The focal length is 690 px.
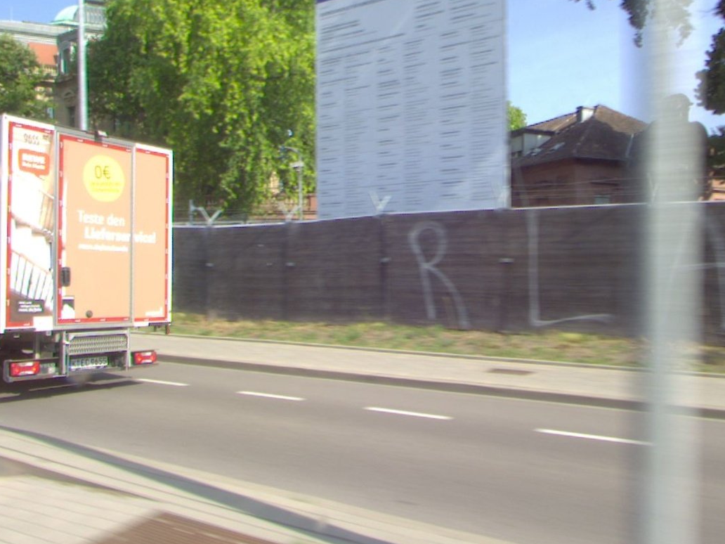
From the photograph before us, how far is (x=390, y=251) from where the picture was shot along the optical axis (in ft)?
42.9

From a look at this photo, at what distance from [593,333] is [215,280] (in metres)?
8.80

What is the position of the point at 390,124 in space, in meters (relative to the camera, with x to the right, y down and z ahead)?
(0.65, -3.15, 15.39)

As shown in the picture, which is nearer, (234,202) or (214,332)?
(214,332)

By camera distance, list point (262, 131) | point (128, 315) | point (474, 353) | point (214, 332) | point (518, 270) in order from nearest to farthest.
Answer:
1. point (128, 315)
2. point (474, 353)
3. point (518, 270)
4. point (214, 332)
5. point (262, 131)

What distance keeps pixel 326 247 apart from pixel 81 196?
261 inches

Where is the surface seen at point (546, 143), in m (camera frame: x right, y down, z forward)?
(11.37, -7.63, 41.73)

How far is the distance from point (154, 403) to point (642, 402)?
533 cm

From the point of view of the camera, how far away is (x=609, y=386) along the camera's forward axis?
8122 millimetres

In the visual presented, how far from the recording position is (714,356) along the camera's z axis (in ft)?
29.7

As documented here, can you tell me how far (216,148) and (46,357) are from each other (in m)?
25.4

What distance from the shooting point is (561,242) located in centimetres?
1109

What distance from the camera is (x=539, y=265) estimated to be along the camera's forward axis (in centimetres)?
1137

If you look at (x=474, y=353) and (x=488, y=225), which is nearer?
(x=474, y=353)

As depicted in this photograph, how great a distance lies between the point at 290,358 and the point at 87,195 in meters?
3.93

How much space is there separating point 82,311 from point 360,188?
888 centimetres

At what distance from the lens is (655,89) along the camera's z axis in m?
2.30

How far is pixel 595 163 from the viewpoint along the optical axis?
36.2 m

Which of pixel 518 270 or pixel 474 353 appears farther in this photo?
pixel 518 270

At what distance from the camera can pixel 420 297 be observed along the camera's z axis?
12.8 metres

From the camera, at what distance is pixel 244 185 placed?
32.3 m

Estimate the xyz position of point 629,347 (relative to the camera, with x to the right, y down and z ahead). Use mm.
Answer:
(4017, 1093, 10066)

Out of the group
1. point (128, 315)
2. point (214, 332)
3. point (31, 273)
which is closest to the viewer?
point (31, 273)
